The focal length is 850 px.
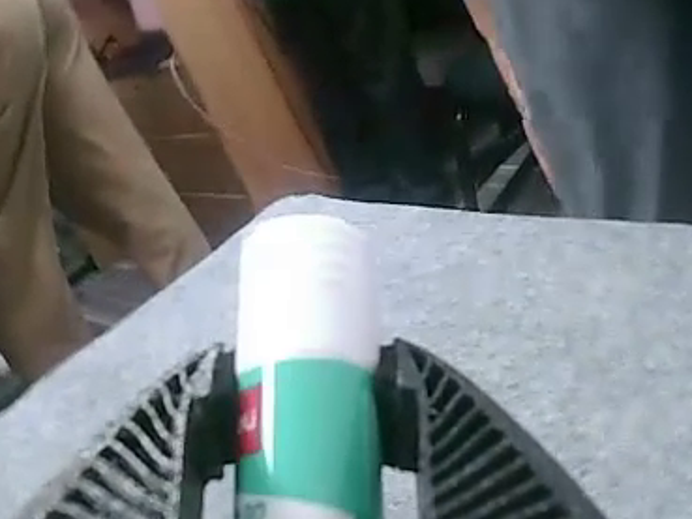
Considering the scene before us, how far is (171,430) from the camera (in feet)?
0.38

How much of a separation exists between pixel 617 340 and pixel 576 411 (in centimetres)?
6.3

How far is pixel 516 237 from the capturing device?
2.061ft

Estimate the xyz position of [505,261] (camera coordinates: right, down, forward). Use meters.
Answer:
(0.113, 0.001, 0.604)

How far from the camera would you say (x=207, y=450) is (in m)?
0.12

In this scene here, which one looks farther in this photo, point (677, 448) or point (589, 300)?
point (589, 300)

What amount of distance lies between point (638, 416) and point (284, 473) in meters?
0.34

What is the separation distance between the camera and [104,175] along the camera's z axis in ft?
4.89

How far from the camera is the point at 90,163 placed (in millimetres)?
1473

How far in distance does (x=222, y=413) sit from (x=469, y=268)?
49.5 cm

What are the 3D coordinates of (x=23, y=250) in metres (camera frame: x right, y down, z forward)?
(-0.505, -0.015, 1.351)

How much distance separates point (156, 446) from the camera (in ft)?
0.37

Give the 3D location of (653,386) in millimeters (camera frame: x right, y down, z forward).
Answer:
(160, 66, 441)

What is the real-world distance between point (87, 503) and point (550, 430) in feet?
1.21

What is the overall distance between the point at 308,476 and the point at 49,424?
0.55 meters

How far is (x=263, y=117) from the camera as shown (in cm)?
177.3

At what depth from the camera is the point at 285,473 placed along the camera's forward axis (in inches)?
4.99

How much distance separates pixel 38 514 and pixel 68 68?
4.628 ft

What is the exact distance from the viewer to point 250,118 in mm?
1795
